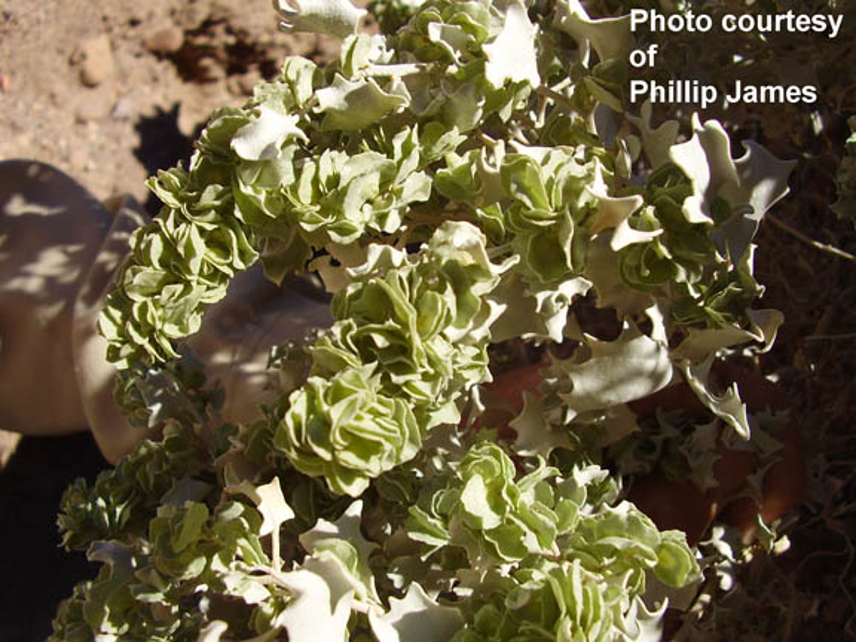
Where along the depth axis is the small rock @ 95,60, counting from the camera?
797 millimetres.
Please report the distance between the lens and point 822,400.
622 millimetres.
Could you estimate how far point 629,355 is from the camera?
495 millimetres.
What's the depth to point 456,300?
466 millimetres.
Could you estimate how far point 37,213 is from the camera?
655 millimetres.
